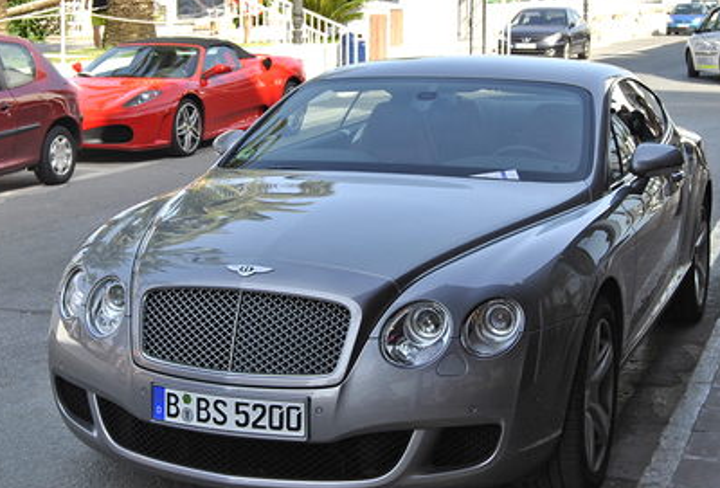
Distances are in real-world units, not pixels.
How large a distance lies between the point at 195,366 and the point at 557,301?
1.14 metres

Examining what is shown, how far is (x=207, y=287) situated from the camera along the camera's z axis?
3562 millimetres

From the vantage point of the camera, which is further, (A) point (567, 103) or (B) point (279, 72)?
(B) point (279, 72)

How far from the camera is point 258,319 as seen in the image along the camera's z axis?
350 centimetres

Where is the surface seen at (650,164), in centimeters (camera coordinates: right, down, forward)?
(117, -32, 466)

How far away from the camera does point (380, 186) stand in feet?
14.4

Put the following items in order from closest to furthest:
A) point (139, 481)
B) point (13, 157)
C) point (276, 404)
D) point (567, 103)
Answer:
point (276, 404)
point (139, 481)
point (567, 103)
point (13, 157)

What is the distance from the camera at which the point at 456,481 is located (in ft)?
11.6

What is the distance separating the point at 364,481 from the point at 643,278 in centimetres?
177

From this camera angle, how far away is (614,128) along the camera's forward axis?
5015 mm

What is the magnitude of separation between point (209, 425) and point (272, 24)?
22.3 m

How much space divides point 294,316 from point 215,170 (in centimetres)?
170

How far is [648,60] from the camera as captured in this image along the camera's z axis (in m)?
33.5

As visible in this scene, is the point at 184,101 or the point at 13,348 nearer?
the point at 13,348

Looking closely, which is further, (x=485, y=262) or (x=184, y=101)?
(x=184, y=101)

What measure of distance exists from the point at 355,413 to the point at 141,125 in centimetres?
1005

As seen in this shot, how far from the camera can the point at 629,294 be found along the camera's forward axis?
4458mm

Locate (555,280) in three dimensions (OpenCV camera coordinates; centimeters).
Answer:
(62, 11, 368)

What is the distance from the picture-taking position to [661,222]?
16.7 ft

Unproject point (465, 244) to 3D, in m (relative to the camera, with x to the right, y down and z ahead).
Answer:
(0.34, 0.00, 3.76)

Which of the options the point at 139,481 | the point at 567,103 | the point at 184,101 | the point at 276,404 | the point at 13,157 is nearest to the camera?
the point at 276,404

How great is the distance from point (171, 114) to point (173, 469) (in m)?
9.96

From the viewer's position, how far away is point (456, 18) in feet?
96.7
